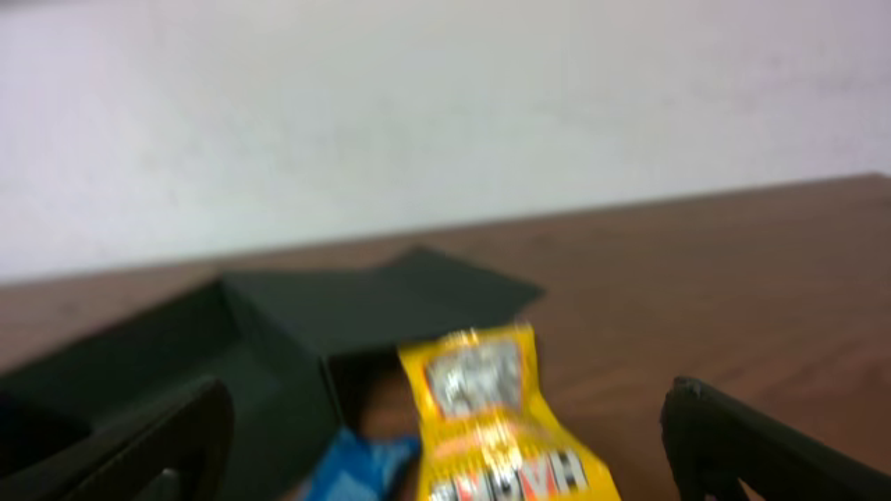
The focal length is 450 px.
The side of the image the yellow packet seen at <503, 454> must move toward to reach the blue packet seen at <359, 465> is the left.
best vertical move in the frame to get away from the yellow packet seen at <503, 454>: up
